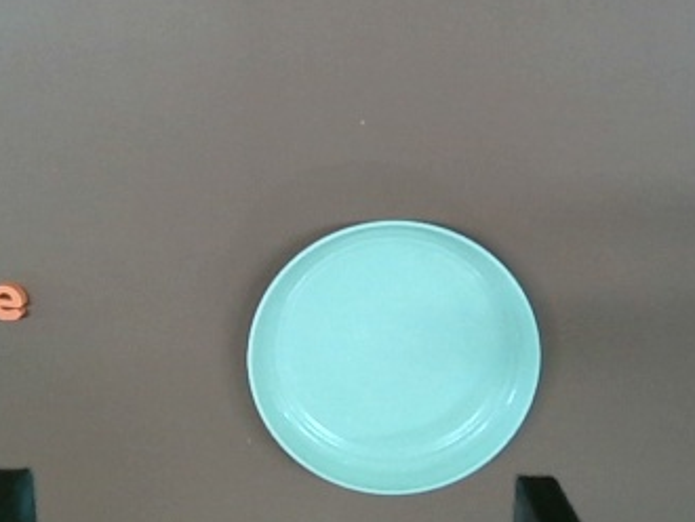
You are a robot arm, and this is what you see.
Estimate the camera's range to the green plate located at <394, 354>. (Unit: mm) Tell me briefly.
The green plate located at <394, 354> is at a depth of 579 mm.
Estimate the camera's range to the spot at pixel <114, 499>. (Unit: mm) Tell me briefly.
The spot at pixel <114, 499> is at a depth of 615 mm.
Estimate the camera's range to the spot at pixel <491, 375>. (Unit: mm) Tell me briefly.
The spot at pixel <491, 375> is at a depth of 578 mm.
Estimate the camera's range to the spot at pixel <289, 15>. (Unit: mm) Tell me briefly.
The spot at pixel <289, 15> is at a depth of 517 mm.
